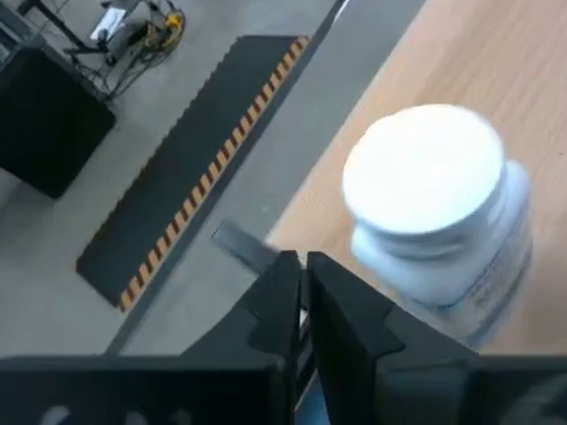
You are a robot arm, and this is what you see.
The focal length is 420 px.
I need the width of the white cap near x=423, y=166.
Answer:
About 3.9 centimeters.
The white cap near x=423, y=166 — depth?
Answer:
About 10.4 centimeters.
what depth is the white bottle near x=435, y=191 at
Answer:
About 9.9 centimeters.
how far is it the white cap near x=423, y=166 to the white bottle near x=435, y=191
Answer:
About 0.8 centimeters.
